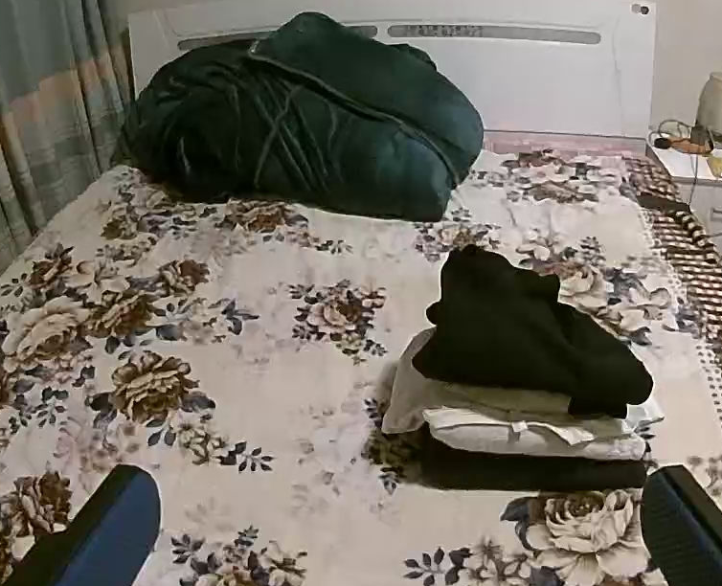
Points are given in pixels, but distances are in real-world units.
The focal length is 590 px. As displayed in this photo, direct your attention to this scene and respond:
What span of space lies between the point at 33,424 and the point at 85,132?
1182 mm

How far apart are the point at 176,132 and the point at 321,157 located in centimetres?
39.4

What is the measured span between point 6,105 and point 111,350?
839 millimetres

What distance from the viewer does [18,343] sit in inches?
40.89

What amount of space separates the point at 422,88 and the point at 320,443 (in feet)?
3.410

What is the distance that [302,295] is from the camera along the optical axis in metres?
1.120

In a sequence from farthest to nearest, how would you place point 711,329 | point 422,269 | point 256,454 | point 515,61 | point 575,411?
point 515,61, point 422,269, point 711,329, point 256,454, point 575,411

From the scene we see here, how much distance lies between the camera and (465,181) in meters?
1.489

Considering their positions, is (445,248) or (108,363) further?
(445,248)

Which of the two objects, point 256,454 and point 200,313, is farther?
point 200,313

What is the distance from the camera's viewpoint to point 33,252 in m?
1.314

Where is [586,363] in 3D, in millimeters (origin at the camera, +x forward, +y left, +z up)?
(649, -265, -83)

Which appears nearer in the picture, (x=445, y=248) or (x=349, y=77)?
(x=445, y=248)

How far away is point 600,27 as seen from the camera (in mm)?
1593

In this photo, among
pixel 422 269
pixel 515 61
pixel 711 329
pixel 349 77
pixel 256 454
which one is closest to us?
pixel 256 454

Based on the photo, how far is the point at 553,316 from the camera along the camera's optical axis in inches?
27.18

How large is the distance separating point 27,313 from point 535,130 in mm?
1562

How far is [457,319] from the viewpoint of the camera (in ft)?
2.221

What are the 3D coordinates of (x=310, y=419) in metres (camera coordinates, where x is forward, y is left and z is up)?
(0.872, 0.078, -0.193)

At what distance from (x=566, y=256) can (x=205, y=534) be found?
90.3cm

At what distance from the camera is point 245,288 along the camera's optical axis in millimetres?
1145

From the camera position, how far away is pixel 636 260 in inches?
45.94

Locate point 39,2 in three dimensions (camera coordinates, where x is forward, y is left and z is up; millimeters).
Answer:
(1360, 949, 841)
